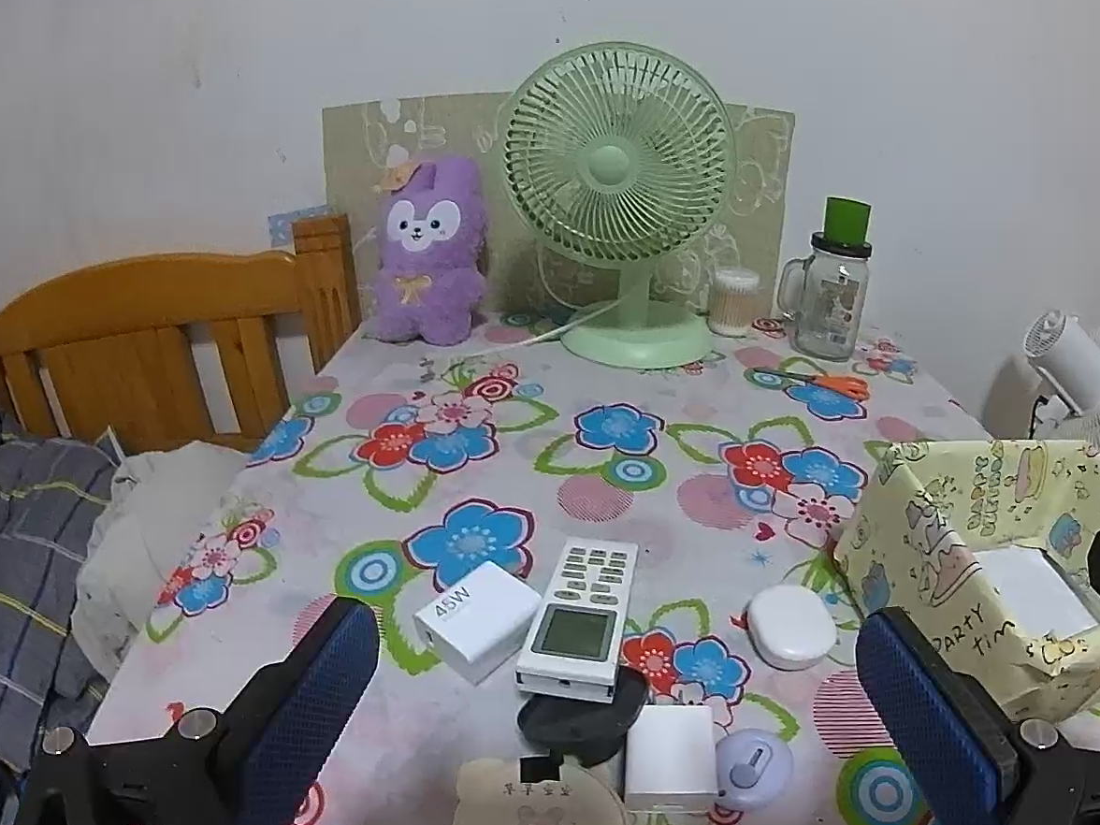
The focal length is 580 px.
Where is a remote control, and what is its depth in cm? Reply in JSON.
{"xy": [569, 656], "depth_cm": 24.7}
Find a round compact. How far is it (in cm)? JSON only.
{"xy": [792, 630], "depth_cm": 28.5}
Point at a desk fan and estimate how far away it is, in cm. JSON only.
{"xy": [615, 149], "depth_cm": 44.0}
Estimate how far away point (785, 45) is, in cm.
56.9
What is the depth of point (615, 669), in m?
0.241
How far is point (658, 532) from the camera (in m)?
0.376
